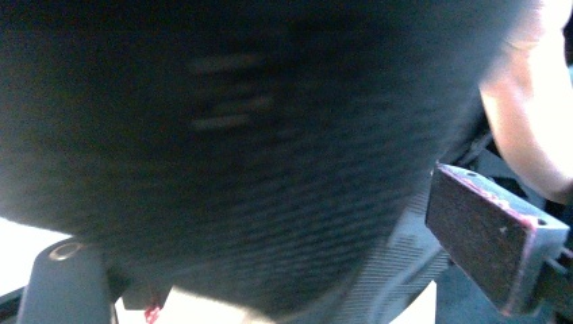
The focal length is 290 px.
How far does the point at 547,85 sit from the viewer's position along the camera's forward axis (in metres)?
0.190
